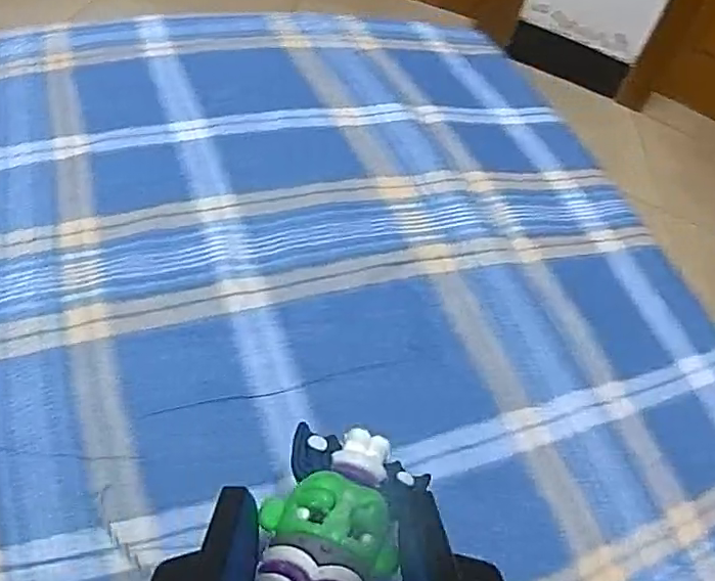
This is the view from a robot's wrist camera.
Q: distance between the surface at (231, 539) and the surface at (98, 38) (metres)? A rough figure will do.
~0.26 m
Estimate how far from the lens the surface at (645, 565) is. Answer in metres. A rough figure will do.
Close to 0.16 m.
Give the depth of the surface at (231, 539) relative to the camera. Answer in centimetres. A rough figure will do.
About 10 cm.
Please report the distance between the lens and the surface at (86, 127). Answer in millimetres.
It's roughly 224 mm from the lens.
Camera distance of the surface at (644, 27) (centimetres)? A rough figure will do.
152 cm or so.
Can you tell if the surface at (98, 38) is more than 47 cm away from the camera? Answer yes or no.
No
